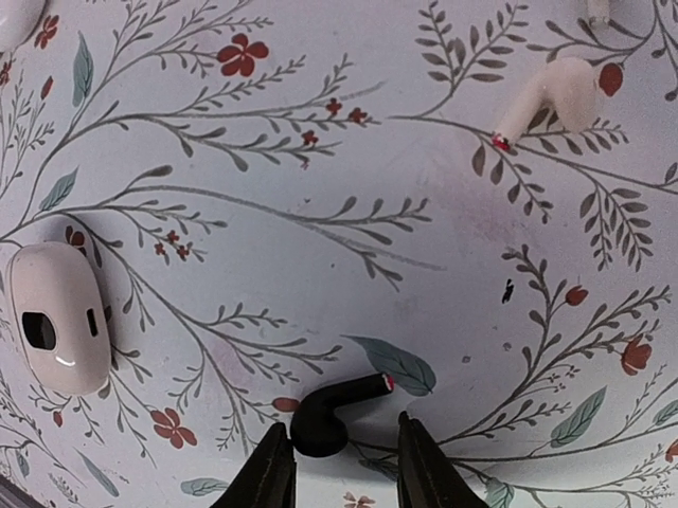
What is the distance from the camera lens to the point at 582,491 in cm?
8.7

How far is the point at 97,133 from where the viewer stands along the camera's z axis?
0.320 feet

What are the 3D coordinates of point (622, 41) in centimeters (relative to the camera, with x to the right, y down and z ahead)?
(8.0, -6.0, 6.8)

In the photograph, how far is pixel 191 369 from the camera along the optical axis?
0.336ft

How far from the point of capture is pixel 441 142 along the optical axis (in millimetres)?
82

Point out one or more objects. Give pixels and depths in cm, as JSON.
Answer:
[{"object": "white earbud", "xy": [551, 96], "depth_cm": 7.0}, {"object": "black earbud", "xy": [323, 418], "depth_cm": 9.4}, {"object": "white case", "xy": [58, 328], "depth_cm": 8.4}]

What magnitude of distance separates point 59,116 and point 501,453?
189mm

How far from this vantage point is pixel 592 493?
0.087 metres

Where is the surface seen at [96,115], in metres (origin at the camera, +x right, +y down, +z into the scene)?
(-0.082, -0.046, 0.097)

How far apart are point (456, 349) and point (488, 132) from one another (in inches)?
2.18

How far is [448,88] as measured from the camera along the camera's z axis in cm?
8.0

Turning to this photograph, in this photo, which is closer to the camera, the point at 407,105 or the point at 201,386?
the point at 407,105

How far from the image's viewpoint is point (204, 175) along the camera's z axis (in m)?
0.093

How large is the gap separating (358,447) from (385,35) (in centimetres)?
11.4

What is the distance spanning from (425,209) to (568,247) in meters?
0.039

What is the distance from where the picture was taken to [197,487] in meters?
0.111
